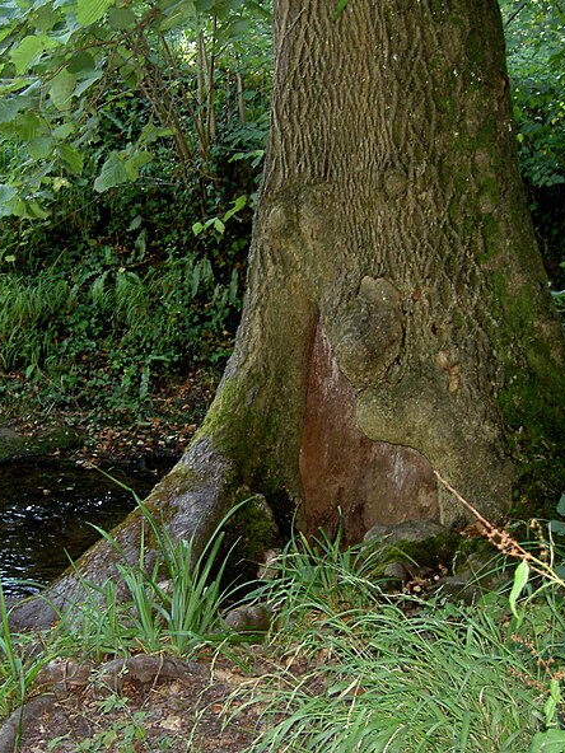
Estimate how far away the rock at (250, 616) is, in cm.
363.9
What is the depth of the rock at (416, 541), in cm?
408.2
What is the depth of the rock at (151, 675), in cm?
316.8
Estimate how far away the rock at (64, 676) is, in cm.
320.3
